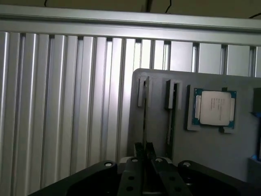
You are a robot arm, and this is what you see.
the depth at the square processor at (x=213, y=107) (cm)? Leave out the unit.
19.8

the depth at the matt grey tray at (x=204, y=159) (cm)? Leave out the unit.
21.1

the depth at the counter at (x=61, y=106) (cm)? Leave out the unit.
21.9

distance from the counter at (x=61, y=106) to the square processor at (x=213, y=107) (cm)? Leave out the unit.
19.9

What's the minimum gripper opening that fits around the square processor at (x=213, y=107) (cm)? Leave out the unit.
5.2

